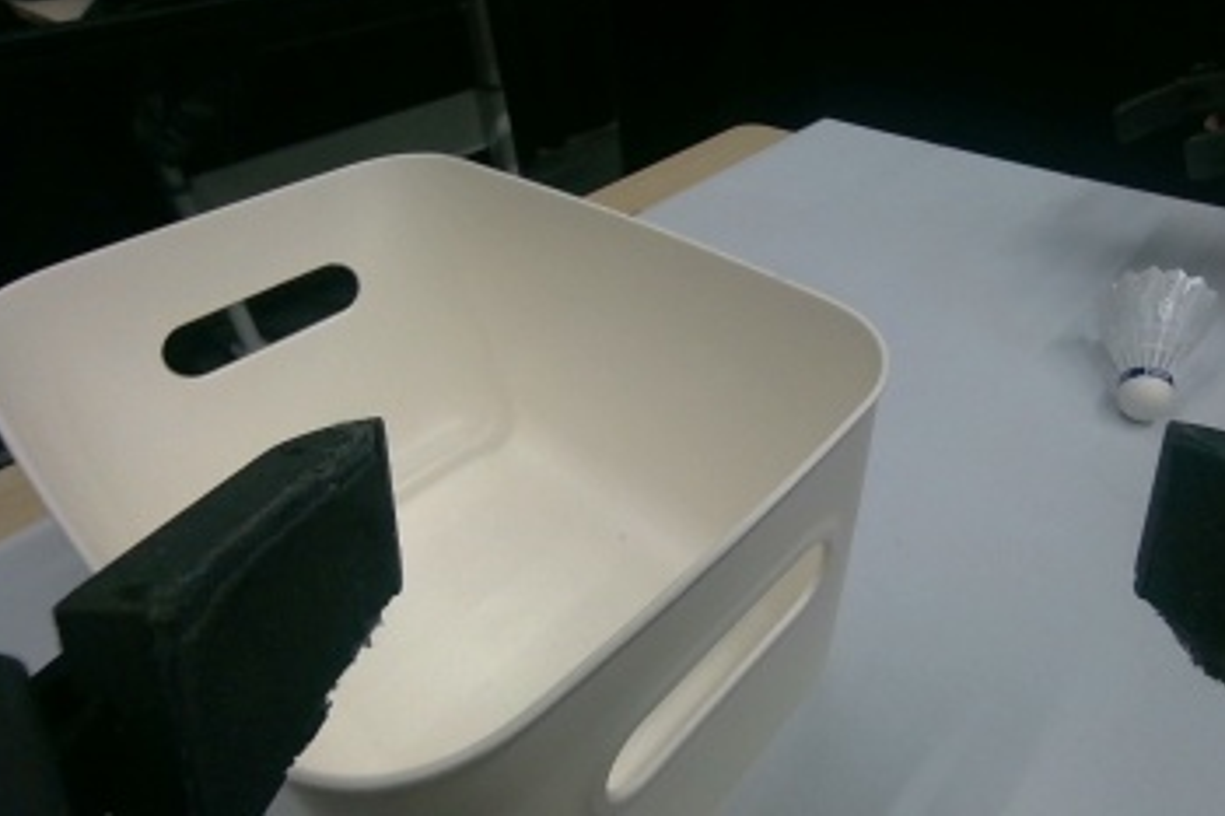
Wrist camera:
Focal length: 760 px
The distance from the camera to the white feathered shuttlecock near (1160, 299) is 16.0in.
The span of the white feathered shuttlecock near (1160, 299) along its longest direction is 3.1in.
